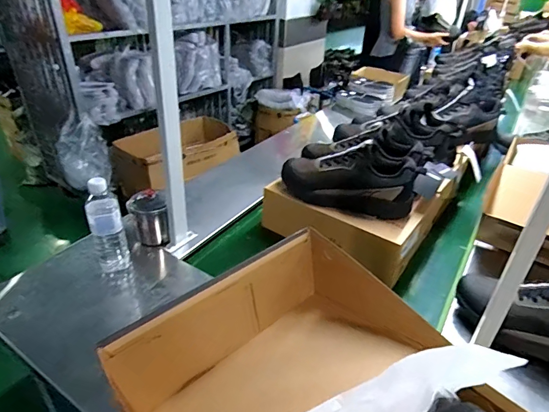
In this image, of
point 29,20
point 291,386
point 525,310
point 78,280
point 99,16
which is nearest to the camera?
point 291,386

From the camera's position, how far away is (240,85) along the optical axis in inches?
105.42

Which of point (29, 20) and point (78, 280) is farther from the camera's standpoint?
point (29, 20)

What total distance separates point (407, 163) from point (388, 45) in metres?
1.921

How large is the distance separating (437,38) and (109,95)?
1997 mm

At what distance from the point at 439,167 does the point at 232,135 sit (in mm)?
1516

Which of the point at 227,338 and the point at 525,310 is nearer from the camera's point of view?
the point at 227,338

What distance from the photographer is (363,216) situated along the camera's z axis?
889 millimetres

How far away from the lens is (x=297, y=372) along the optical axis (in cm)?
57.3

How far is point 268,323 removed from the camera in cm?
62.6

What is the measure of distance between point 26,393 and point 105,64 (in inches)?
64.16

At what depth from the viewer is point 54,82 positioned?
1.869 m

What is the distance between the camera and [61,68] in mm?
1781

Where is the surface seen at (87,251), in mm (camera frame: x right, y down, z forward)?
(-411, 99, 838)

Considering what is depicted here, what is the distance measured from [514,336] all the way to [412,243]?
27.4cm

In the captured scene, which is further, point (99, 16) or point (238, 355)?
point (99, 16)

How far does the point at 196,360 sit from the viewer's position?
54.9 cm

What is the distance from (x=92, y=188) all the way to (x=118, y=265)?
0.193m

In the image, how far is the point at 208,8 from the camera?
2267 millimetres

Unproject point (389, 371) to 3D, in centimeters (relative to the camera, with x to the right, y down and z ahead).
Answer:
(11.3, 16.3, 37.7)

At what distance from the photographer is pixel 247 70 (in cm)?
261.9

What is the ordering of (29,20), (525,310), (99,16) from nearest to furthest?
(525,310)
(29,20)
(99,16)

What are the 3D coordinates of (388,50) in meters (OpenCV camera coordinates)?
(0.738, -1.007, 2.476)
